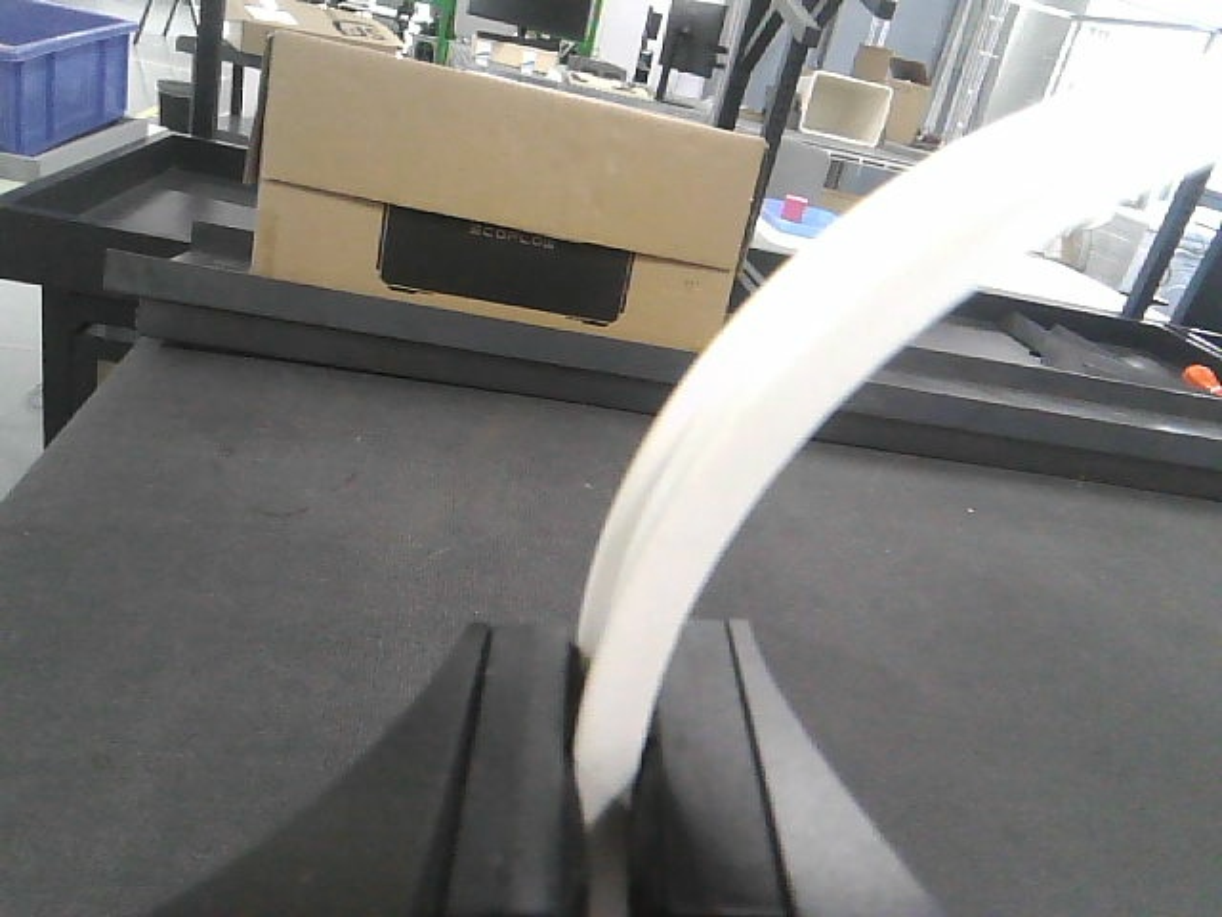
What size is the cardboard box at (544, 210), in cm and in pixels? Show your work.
True span ≈ 45.3 cm
Endpoints: (261, 151), (739, 251)
Span in pixels = √((739 - 261)² + (251 - 151)²) = 488 px
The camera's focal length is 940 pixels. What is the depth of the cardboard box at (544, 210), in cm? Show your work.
Distance from the camera = focal length × true span / span in pixels = 940 × 45.3 / 488 = 87.3 cm
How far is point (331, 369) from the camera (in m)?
0.908
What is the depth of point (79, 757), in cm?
45.6
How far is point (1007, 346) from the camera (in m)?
1.882
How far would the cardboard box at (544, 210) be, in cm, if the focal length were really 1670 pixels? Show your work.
Distance from the camera = focal length × true span / span in pixels = 1670 × 45.3 / 488 = 155.0 cm
